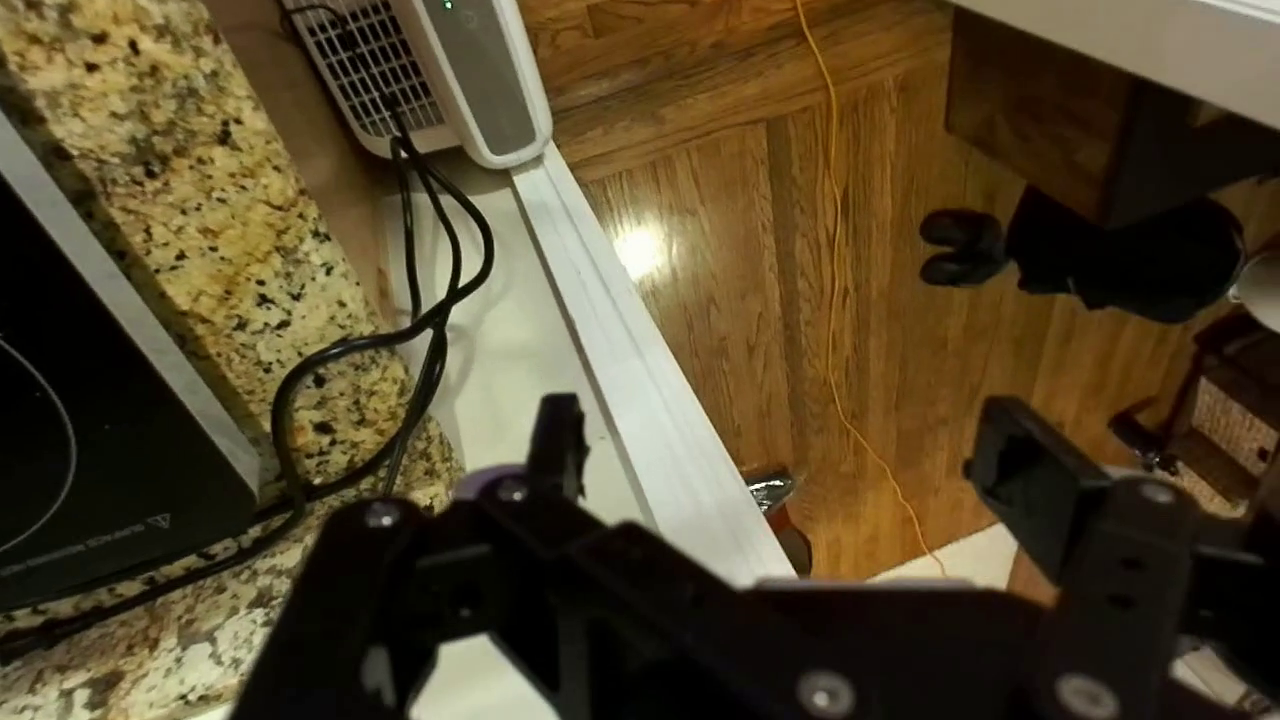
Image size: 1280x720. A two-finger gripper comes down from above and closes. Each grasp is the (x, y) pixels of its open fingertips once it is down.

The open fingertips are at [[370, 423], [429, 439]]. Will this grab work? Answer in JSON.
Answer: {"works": true}

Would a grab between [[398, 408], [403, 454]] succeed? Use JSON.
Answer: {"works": false, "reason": "finger_hits_object"}

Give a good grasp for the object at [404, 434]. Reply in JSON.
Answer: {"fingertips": [[374, 436], [413, 446]]}

